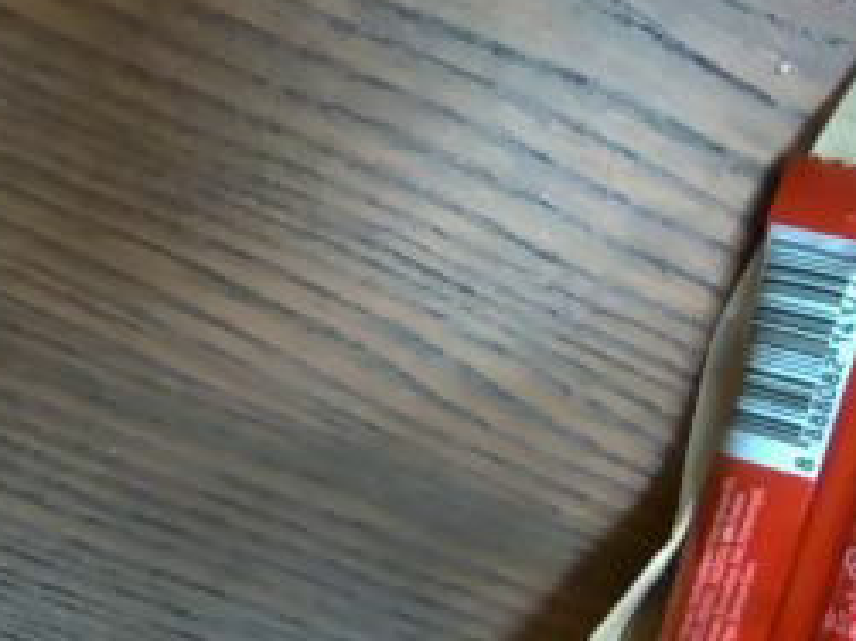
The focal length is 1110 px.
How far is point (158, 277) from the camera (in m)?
0.157
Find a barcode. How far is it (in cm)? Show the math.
Position in the image: (823, 267)
Endpoints: (772, 465), (829, 237)
Apparent size = √((829 - 772)² + (465 - 237)²) = 235 px
Physical size ≈ 3.2 cm
Depth = focal length · physical size / apparent size = 1110 · 3.2 / 235 = 15.1 cm
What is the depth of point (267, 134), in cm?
15.3
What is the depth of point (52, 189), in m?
0.153
